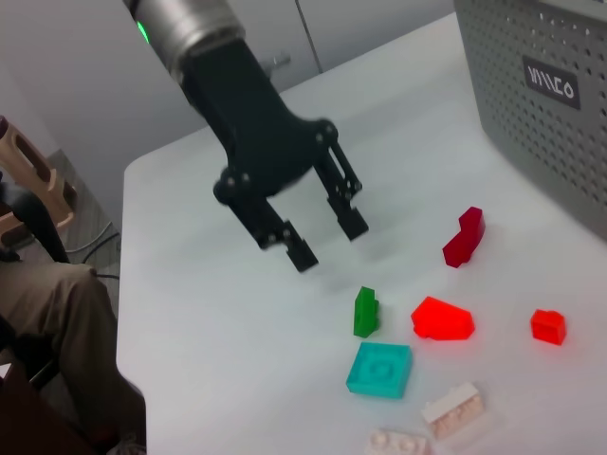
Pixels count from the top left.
<question>What's the distance to the spot at pixel <514, 227> from the camera position in m? Reply in plain English.</question>
<answer>That's 0.417 m.</answer>
<question>how far between the spot at pixel <466, 109> and the spot at pixel <449, 337>
(in m) Reply in plain English.</question>
<answer>The distance is about 0.291 m.</answer>
<question>From this vantage point, how far off is the spot at pixel <466, 109> in m? Reply in plain English.</question>
<answer>0.571 m, roughly.</answer>
<question>The spot at pixel <485, 227> — depth in m? Reply in plain English.</question>
<answer>I'd estimate 0.427 m.</answer>
<question>Along the viewing direction, how far away is the spot at pixel <383, 74> in m? Reply in plain English.</question>
<answer>Its depth is about 0.712 m.</answer>
<question>Please determine how far apart the spot at pixel <384, 393> and the spot at pixel <485, 227> are. (in m) Reply in plain English.</question>
<answer>The distance is about 0.158 m.</answer>
